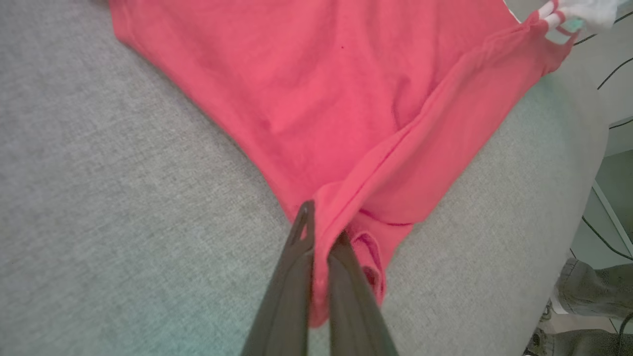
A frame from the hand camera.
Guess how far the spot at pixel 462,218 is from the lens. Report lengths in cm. About 18.3 cm from the camera.
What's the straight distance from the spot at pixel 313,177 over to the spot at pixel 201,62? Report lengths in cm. Looks like 8.7 cm.
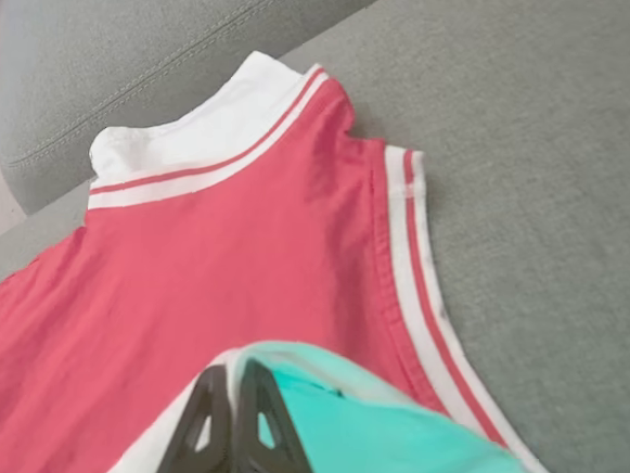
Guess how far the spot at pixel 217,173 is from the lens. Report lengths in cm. About 28.3 cm from the camera.
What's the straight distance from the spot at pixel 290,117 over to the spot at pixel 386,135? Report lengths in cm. Looks like 4.6 cm.
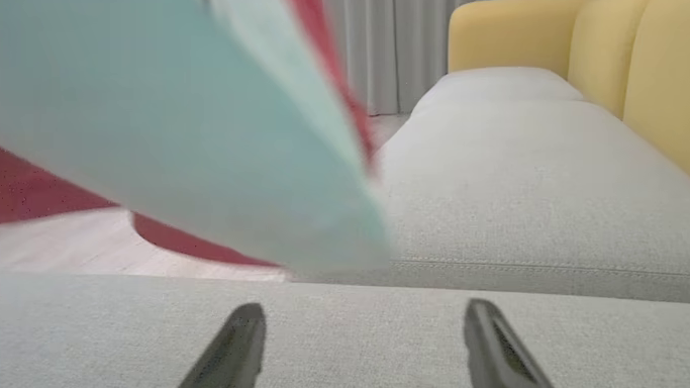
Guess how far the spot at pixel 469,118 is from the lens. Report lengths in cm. About 119.7 cm from the camera.
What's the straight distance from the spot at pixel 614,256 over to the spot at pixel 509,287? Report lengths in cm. Looks like 11.2 cm.
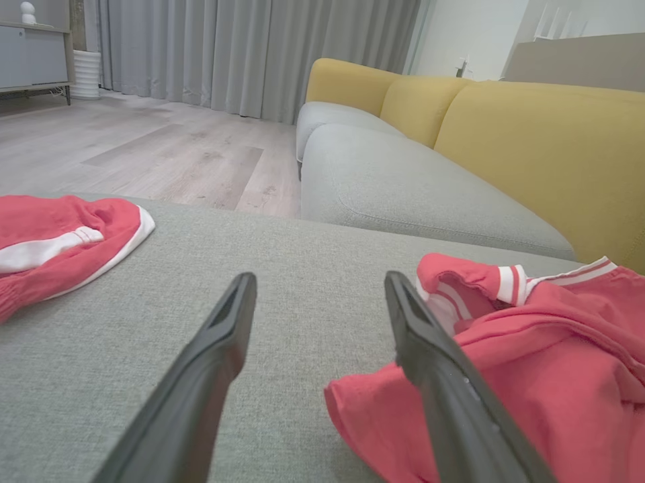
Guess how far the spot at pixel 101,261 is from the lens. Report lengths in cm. About 25.1 cm from the camera.
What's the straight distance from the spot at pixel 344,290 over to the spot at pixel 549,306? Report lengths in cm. Looks like 15.0 cm.
